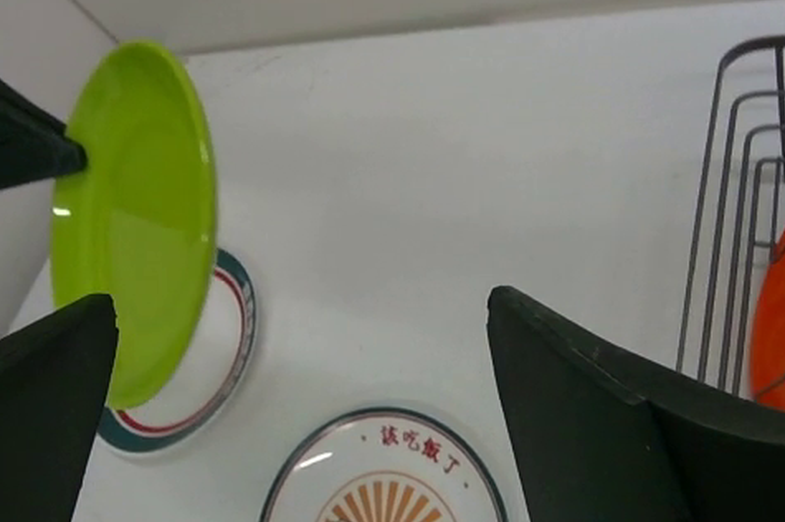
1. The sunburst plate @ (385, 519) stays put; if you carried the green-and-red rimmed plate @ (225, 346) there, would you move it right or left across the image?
right
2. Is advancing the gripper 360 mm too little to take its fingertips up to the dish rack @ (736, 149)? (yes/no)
No.
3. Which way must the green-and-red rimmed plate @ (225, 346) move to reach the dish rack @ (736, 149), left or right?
right
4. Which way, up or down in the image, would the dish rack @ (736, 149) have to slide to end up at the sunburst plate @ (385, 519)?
down
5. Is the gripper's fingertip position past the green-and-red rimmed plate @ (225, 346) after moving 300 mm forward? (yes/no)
Yes.
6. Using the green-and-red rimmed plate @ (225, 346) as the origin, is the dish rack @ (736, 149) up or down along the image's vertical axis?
up
